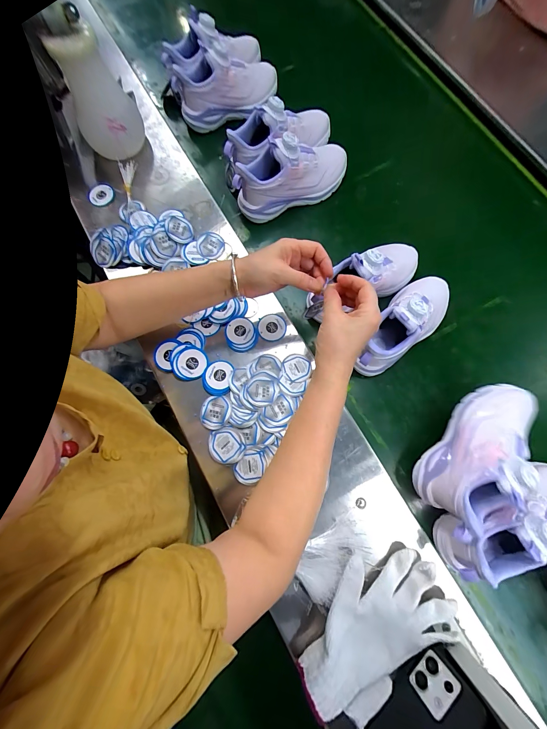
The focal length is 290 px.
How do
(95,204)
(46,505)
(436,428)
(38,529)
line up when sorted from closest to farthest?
(38,529) → (46,505) → (436,428) → (95,204)

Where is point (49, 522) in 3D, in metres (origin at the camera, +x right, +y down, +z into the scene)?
(-0.154, 0.108, 0.199)

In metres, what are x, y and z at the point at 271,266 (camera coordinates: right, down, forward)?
(-0.002, -0.120, 0.355)

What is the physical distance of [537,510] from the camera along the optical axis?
364 mm

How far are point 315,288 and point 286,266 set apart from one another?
4.8 centimetres

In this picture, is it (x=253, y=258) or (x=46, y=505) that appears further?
(x=253, y=258)

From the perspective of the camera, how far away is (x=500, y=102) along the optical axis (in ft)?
1.971

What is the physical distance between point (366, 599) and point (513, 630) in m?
0.231

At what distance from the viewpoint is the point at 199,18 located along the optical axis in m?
0.521

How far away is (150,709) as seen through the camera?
0.162m

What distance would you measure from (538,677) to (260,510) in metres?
0.466

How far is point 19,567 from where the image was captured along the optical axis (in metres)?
0.165

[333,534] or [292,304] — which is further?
[292,304]

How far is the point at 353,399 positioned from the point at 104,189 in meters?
0.574

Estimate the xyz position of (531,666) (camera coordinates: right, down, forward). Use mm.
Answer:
(349, 409, 393)

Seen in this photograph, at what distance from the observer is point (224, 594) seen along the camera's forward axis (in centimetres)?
22.1

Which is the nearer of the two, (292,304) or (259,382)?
(259,382)

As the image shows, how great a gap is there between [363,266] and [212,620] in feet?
1.387

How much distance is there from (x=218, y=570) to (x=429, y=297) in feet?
1.474

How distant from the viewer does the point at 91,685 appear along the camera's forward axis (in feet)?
0.460

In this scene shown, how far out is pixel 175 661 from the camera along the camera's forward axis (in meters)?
0.178

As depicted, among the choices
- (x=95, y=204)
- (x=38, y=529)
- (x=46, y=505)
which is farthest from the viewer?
(x=95, y=204)

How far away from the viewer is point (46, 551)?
0.590 ft
